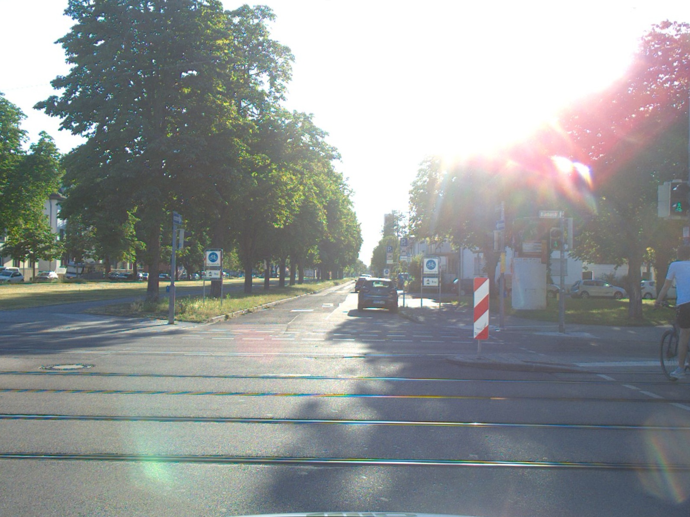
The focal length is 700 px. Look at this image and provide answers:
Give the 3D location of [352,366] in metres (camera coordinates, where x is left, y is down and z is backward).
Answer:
(-0.11, 1.63, -11.06)

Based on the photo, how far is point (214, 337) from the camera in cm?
1697

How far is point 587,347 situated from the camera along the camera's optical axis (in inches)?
629

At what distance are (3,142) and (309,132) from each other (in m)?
33.1

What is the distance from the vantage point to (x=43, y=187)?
56.3 meters

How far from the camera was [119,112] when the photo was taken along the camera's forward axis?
24612 mm

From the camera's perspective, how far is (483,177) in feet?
105

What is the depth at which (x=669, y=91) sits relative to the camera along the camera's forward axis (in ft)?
70.6

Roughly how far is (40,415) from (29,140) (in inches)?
2279

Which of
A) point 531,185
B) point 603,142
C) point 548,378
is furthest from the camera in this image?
point 531,185

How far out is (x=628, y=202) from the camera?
20368 mm

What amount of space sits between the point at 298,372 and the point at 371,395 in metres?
2.25

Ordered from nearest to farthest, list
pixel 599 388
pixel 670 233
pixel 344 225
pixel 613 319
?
1. pixel 599 388
2. pixel 613 319
3. pixel 670 233
4. pixel 344 225

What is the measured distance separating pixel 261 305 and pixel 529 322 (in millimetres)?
15112

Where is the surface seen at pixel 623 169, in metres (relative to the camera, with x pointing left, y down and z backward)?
(-7.90, -2.42, -19.99)

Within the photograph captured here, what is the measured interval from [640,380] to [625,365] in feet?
4.97

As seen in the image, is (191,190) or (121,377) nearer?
(121,377)

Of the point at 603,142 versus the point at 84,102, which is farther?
the point at 84,102

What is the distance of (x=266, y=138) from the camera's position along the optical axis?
36518 millimetres

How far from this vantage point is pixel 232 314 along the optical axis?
26.4 metres

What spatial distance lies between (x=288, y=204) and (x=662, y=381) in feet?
134

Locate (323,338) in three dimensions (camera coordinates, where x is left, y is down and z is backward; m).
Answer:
(0.51, 1.83, -16.58)

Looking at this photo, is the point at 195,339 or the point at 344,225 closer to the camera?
the point at 195,339
